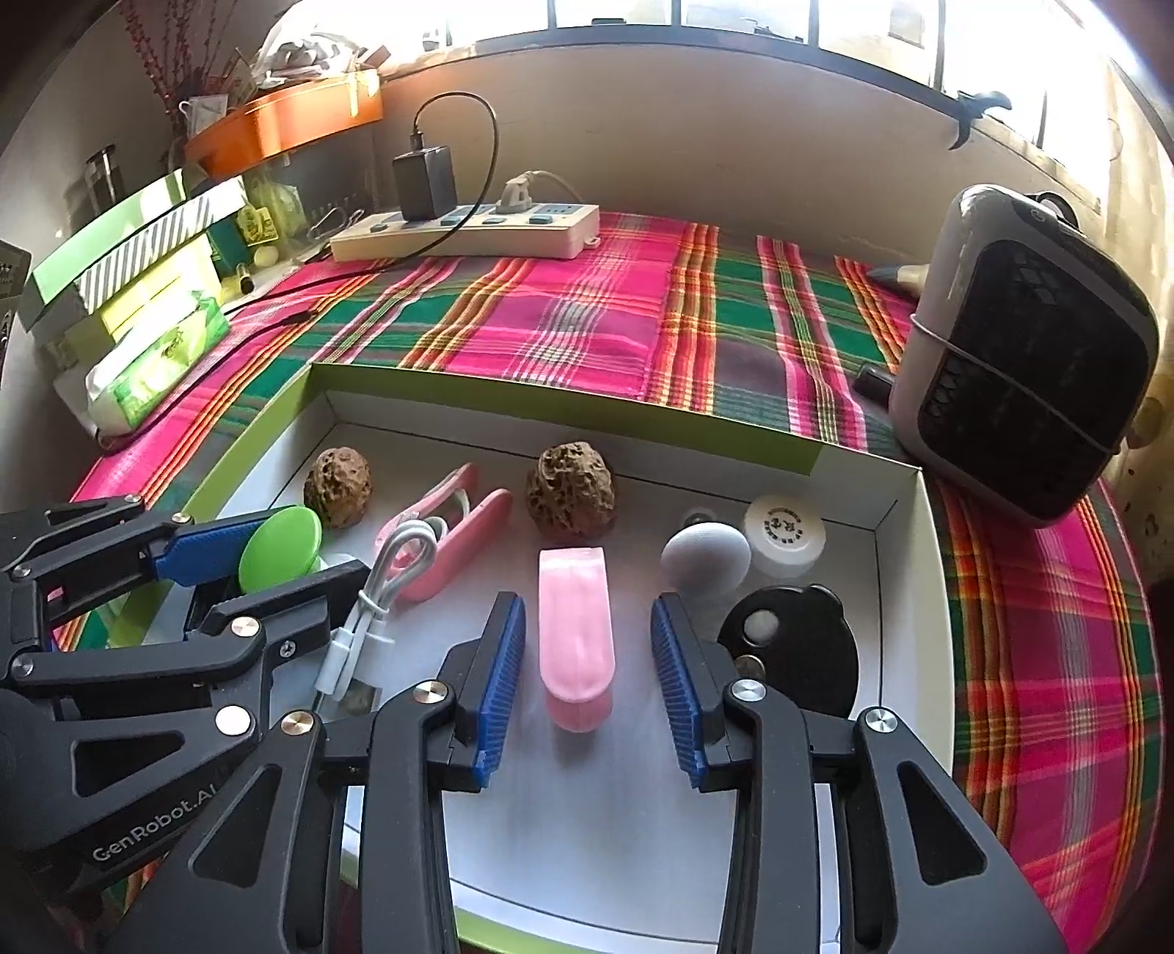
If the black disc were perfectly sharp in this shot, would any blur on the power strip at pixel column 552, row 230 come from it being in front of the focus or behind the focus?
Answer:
behind the focus
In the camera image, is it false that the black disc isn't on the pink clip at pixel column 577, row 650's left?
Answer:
no
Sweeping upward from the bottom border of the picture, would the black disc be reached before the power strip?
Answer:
yes
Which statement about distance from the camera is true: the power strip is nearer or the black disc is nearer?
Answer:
the black disc is nearer
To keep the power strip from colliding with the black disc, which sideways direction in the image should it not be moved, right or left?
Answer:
right
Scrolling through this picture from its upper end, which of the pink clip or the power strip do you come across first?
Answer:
the power strip
